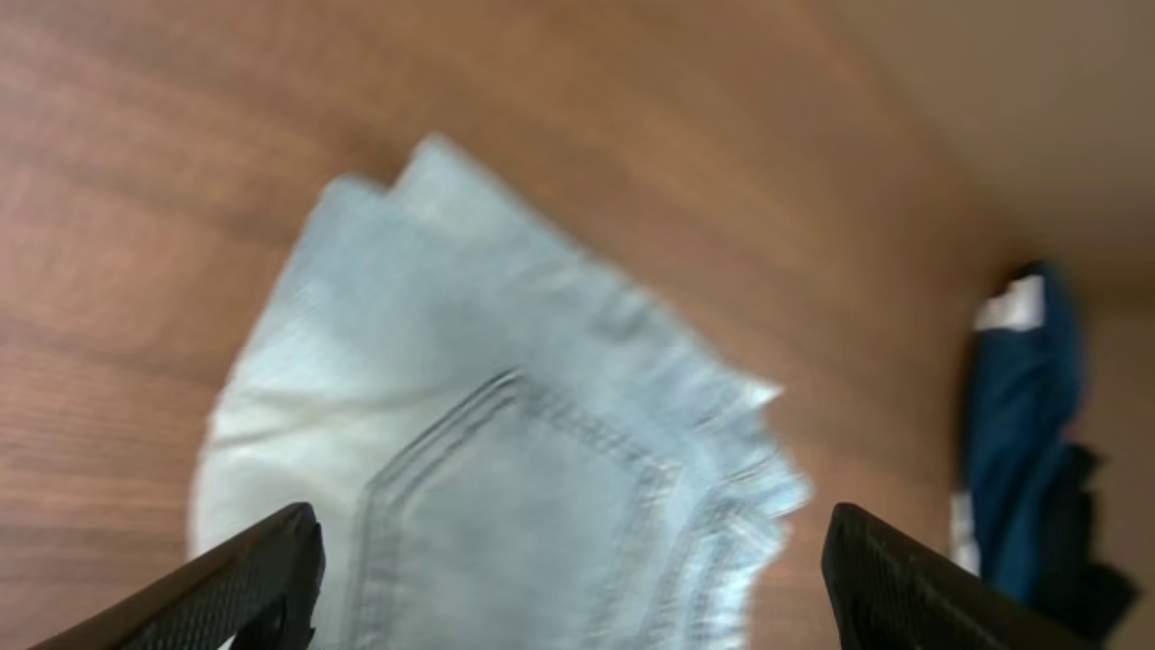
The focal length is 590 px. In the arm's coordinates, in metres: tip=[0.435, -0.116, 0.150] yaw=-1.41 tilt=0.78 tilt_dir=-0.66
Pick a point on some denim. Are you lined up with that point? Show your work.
Denim: pixel (511, 430)
Going straight down, the gripper lands at: (350, 435)
Error right in the image ≈ 0.058 m
Error up in the image ≈ -0.001 m
Image right, in the arm's axes = (cos(yaw), sin(yaw)) = (cos(-1.41), sin(-1.41)) = (0.160, -0.987)
Image up, in the arm's axes = (-sin(yaw), cos(yaw)) = (0.987, 0.160)
Move = error right × image right + error up × image up = 0.058 × (0.160, -0.987) + (-0.001) × (0.987, 0.160) = (0.008, -0.057) m
Goal = tip + move = (0.435, -0.116) + (0.008, -0.057) = (0.443, -0.173) m
Length of the move = √(0.008² + (-0.057)²) = 0.058 m
Lined up (within 0.02 m)? 0.058 ≥ 0.02, so no
